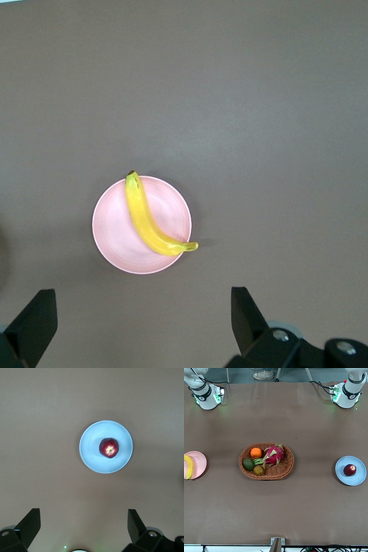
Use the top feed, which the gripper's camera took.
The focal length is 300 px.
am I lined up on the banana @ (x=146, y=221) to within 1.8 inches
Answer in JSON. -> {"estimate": false}
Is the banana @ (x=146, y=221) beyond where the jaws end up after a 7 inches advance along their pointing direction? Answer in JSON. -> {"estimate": true}
